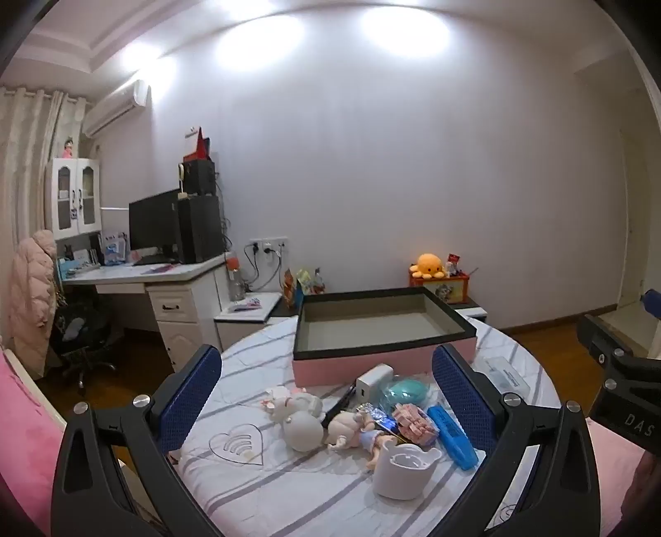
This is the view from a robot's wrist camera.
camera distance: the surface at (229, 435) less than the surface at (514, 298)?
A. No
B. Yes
B

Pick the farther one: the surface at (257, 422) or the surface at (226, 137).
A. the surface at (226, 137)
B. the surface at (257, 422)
A

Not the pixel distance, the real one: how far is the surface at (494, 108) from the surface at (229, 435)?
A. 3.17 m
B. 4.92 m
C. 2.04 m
C

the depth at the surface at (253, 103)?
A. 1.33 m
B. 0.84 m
A

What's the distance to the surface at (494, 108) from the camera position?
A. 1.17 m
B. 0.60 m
A

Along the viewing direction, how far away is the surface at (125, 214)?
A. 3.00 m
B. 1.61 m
B

